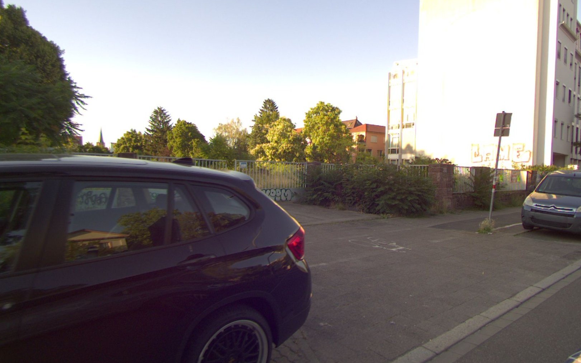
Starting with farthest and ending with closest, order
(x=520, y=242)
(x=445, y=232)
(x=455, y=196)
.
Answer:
(x=455, y=196) → (x=445, y=232) → (x=520, y=242)

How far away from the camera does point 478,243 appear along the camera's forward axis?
24.9 feet

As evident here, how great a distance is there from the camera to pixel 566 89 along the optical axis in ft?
114

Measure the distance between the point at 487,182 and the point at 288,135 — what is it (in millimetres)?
56500

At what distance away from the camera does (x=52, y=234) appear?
291 cm

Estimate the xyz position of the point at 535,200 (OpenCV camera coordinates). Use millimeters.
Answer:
(6823, 513, 9839)

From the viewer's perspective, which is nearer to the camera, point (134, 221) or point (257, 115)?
point (134, 221)

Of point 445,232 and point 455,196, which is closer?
point 445,232

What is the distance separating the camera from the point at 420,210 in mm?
12021

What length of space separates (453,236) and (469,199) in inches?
286

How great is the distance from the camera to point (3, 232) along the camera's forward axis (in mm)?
2739

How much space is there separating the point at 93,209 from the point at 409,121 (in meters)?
59.1

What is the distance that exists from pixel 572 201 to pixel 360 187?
5.87m

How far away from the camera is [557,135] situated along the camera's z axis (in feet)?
109

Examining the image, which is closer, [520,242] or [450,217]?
[520,242]

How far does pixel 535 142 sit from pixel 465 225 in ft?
95.5

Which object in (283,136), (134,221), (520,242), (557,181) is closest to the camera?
(134,221)

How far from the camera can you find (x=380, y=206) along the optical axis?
1190 centimetres

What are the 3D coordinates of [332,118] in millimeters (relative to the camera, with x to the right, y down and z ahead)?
(7656, -10941, 64485)

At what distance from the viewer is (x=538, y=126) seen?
108ft

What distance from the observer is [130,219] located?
2899 millimetres

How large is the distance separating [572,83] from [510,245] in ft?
127

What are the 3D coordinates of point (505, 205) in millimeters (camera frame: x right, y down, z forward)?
(9915, 1060, 16328)
